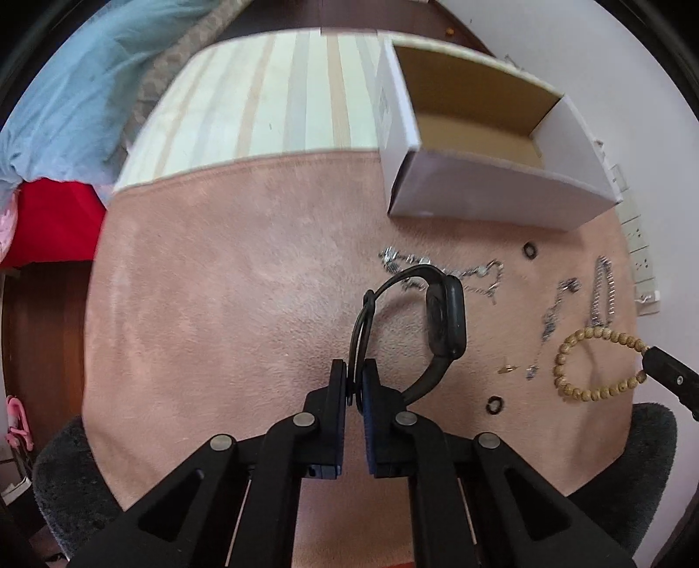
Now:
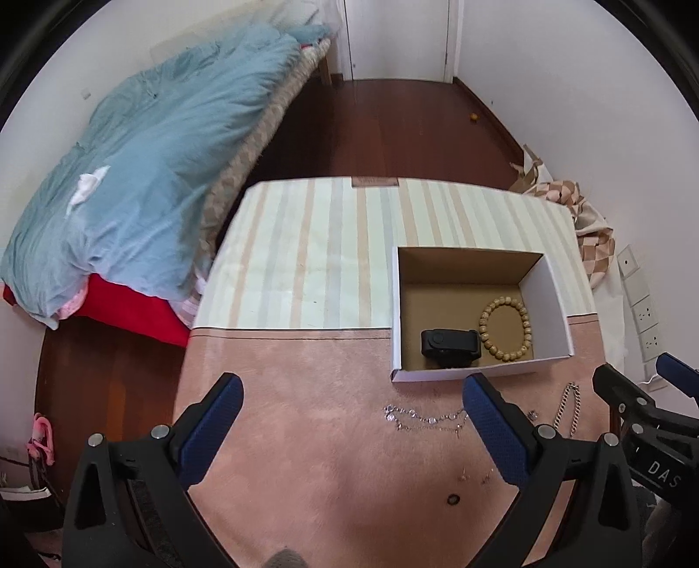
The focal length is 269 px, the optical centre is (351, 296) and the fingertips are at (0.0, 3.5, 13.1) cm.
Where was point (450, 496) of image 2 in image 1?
[491, 399]
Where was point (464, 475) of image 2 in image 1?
[509, 366]
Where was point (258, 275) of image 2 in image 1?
[197, 116]
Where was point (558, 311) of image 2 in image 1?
[589, 150]
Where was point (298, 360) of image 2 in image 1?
[244, 197]
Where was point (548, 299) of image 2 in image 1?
[574, 139]
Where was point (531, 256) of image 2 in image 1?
[548, 97]
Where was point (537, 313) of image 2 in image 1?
[558, 159]
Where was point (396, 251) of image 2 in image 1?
[390, 47]
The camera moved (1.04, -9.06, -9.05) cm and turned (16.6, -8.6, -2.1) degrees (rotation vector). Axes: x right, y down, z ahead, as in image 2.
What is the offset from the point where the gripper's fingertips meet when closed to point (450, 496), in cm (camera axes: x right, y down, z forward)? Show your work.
In image 1: (491, 399)
Lens distortion: too large to triangulate
Depth by eye: about 20.4 cm
Right of the camera: about 10.2 cm
Down from the camera: about 20.4 cm
From the fingertips = (right, down, depth) - fingertips = (10.2, 20.4, 20.4) - (0.0, 3.5, 13.1) = (10.2, 16.9, 7.3) cm
If I closed now, would that point be between the fingertips? no
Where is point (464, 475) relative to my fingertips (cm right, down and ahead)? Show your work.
In image 1: (509, 366)
Lens distortion: too large to triangulate
Depth by eye: about 21.3 cm
Right of the camera: about 11.7 cm
Down from the camera: about 18.4 cm
From the fingertips = (right, down, depth) - fingertips = (11.7, 18.4, 21.3) - (0.0, 3.5, 13.1) = (11.7, 14.9, 8.2) cm
If I closed now, would that point be between the fingertips? no
